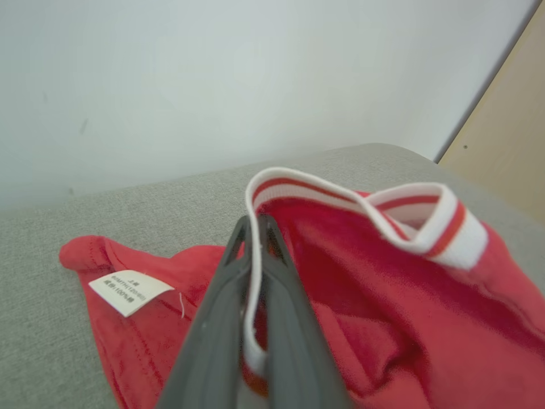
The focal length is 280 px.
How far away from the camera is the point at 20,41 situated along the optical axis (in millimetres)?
231

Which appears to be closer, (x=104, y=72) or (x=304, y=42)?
(x=104, y=72)

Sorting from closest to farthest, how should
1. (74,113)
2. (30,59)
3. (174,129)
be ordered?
(30,59) < (74,113) < (174,129)

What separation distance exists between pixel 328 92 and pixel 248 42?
0.217 m

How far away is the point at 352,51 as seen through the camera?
52.4cm

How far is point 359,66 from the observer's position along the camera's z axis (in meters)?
0.556

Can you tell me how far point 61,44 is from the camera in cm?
25.4

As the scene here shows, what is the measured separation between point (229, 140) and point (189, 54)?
15.4 cm

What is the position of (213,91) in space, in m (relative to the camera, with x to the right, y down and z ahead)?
(-0.088, -0.165, 0.396)

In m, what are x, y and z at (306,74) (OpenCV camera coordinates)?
(0.059, -0.230, 0.490)

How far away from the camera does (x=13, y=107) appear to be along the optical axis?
0.256 metres

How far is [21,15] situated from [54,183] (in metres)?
0.187

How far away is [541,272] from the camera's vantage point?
1.130ft

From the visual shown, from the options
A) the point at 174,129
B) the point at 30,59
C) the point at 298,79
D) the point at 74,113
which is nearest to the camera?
the point at 30,59

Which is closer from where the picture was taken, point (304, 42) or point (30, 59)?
point (30, 59)

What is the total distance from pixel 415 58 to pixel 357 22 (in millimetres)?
219

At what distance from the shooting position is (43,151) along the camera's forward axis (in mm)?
298

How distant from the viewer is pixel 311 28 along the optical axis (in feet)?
1.444

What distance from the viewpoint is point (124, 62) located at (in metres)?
0.300

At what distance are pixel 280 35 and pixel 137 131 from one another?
25.6 centimetres

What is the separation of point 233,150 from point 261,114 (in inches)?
3.09

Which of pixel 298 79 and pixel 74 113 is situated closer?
pixel 74 113

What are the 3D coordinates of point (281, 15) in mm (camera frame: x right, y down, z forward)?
(12, -275, 393)
